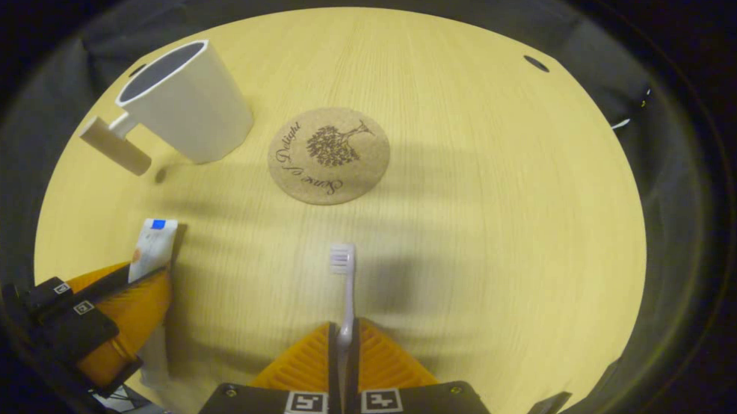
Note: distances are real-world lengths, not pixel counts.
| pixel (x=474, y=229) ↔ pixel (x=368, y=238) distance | 7.6 cm |
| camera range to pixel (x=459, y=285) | 15.3 cm |
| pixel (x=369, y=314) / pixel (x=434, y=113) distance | 19.6 cm |
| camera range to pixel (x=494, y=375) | 12.8 cm |
